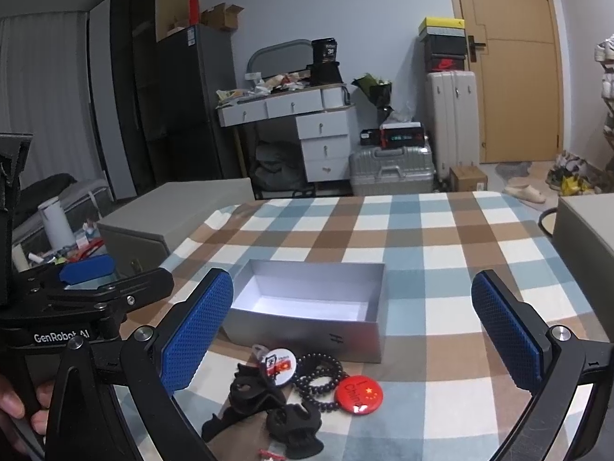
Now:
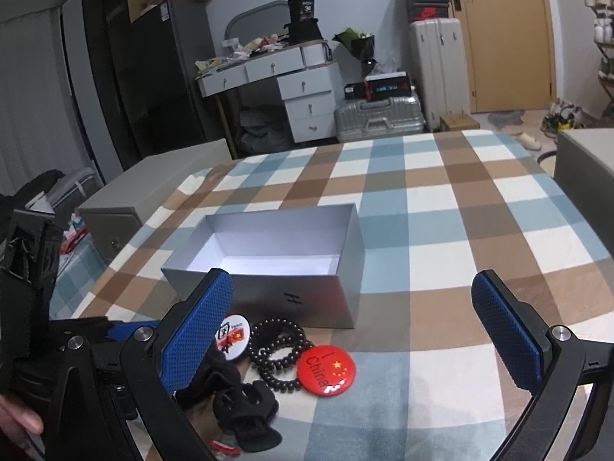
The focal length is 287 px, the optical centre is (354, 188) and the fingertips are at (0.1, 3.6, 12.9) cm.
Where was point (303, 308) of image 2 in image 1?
[341, 346]
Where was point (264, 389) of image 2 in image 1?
[311, 408]
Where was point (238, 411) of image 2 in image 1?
[291, 425]
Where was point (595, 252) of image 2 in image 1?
[579, 308]
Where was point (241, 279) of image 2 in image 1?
[284, 319]
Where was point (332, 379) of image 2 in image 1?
[365, 401]
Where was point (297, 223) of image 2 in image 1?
[332, 275]
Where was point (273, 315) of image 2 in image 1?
[314, 350]
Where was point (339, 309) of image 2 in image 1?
[370, 348]
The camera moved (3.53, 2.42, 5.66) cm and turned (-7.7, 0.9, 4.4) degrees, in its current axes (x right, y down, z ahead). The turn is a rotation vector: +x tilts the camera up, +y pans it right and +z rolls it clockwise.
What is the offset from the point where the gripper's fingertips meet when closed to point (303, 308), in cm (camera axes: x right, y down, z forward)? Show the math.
Match in image 1: (341, 346)
Lens distortion: too large to triangulate
Depth ≈ 20.8 cm
Right of the camera ≈ -3.9 cm
Down from the camera ≈ 9.4 cm
Offset = (right, down, depth) − fingertips = (-3.9, 9.4, 20.8) − (0.1, 3.6, 12.9) = (-4.0, 5.8, 7.9) cm
Between the fingers? no
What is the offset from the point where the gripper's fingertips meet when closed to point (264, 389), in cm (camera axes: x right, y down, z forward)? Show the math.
Match in image 1: (311, 408)
Lens distortion: too large to triangulate
Depth ≈ 15.1 cm
Right of the camera ≈ -6.1 cm
Down from the camera ≈ 13.5 cm
Offset = (right, down, depth) − fingertips = (-6.1, 13.5, 15.1) − (0.1, 3.6, 12.9) = (-6.2, 9.9, 2.2) cm
Between the fingers? no
